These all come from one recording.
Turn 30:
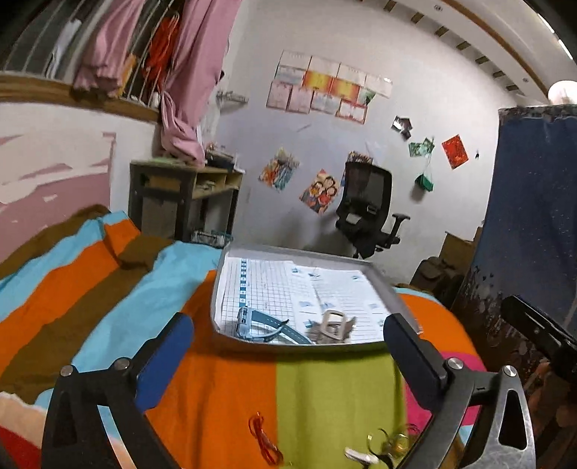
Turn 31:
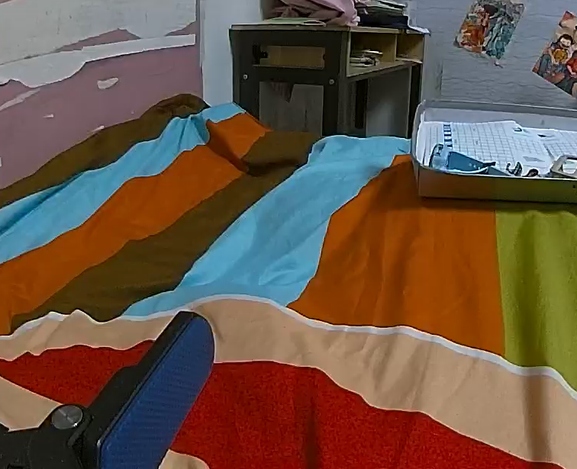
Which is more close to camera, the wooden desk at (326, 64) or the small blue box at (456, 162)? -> the small blue box
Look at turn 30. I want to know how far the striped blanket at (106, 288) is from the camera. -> about 0.444m
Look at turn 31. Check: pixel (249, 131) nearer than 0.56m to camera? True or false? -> false
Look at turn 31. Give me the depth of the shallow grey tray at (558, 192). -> about 0.437m
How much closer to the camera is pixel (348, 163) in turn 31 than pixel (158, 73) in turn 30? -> 0.135m
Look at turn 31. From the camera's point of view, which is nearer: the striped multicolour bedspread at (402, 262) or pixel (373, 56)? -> the striped multicolour bedspread at (402, 262)
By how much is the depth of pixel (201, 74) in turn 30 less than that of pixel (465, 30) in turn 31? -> 0.942m
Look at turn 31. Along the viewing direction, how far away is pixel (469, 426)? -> about 0.279m
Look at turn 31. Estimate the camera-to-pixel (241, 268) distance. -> about 0.552m
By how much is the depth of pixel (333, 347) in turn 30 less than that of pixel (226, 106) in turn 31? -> 0.914m
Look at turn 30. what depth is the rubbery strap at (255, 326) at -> about 0.291m
